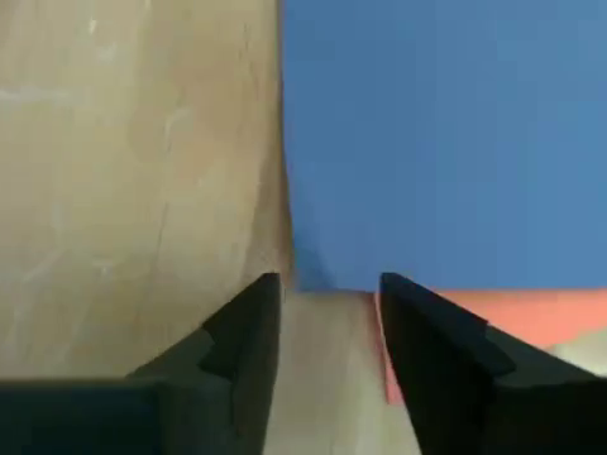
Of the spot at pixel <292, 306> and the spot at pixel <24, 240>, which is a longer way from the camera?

The more distant is the spot at pixel <292, 306>.

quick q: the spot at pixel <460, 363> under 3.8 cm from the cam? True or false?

false

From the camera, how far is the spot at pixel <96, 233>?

10.7 cm or so.

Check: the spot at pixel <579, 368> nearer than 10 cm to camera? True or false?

true

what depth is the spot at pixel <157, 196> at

Maybe 11.5 cm.

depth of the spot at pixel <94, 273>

The camera is 10.5 cm from the spot at pixel <94, 273>.

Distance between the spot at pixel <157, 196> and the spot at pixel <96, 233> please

About 1.9 cm, straight-line.

